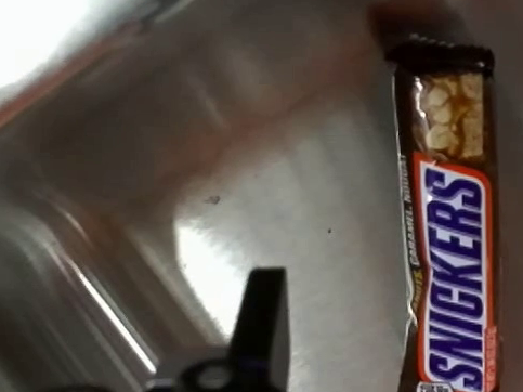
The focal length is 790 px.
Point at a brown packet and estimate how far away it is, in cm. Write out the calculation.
Position in the image: (443, 74)
Opposite edges: (403, 230), (496, 227)
Size in pixels = √((496 - 403)² + (230 - 227)²) = 93 px
True size ≈ 3.0 cm
Depth = focal length · true size / size in pixels = 790 · 3.0 / 93 = 25.5 cm
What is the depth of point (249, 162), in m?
0.271
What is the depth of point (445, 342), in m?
0.260
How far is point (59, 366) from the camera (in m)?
0.253
